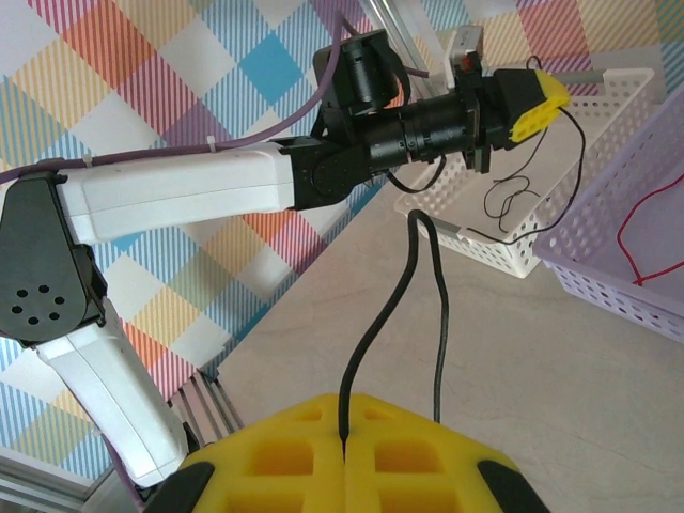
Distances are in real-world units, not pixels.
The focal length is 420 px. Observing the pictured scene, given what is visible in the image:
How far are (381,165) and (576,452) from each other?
0.309 metres

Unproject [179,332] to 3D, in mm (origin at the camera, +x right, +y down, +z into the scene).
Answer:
(-286, 136, 758)

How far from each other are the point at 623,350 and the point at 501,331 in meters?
0.119

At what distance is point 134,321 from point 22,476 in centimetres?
29.2

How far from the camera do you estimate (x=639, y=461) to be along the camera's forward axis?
332mm

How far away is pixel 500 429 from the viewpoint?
1.344 ft

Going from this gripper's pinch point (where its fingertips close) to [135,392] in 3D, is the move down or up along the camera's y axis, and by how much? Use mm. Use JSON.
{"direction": "down", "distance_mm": 90}

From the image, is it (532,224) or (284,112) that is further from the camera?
(284,112)

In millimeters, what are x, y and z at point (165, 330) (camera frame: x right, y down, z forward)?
(-305, 129, 742)

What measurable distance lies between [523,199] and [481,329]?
21.1cm

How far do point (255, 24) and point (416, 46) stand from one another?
32.0 cm

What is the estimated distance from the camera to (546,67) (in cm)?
65.6

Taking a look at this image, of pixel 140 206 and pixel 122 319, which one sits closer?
pixel 140 206

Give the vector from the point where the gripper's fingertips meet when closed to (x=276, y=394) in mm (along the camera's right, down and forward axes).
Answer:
(-92, 169, 533)

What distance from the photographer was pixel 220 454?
0.067 metres

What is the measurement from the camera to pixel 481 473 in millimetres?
60

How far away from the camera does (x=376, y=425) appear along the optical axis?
0.247 ft

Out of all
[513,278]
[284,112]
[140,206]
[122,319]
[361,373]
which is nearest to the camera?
[140,206]

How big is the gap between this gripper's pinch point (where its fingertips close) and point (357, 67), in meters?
0.338

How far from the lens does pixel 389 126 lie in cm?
39.2

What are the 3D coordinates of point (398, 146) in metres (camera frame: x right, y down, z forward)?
(0.057, -0.104, 0.395)

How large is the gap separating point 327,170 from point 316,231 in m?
0.481

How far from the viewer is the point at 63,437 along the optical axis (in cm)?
70.0

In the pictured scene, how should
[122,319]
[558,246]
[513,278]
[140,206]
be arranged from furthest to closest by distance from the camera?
[122,319] → [513,278] → [558,246] → [140,206]

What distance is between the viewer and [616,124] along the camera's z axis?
1.564ft

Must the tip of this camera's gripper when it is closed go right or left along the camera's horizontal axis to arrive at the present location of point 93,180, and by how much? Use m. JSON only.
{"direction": "left", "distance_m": 0.180}

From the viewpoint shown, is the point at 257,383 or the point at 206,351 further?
the point at 206,351
